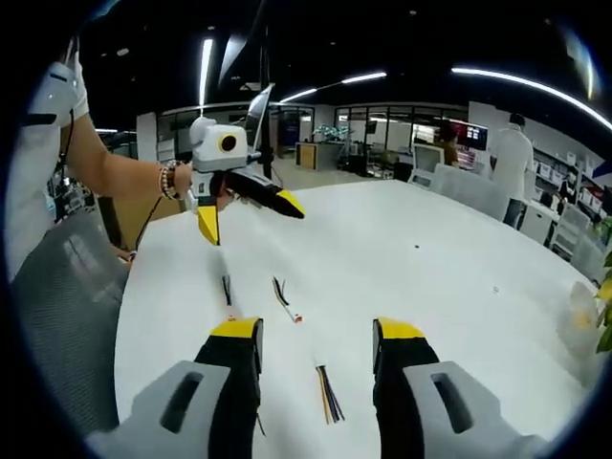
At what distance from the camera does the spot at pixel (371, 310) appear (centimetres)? approximately 25.8 cm
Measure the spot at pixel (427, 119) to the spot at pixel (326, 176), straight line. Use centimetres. approximately 314.1 cm
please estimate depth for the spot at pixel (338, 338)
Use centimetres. approximately 21.8 cm
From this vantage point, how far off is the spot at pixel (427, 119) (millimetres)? approximately 3995 mm
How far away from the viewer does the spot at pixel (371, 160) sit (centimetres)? approximately 490.5 cm
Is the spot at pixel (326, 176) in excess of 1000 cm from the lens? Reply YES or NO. NO
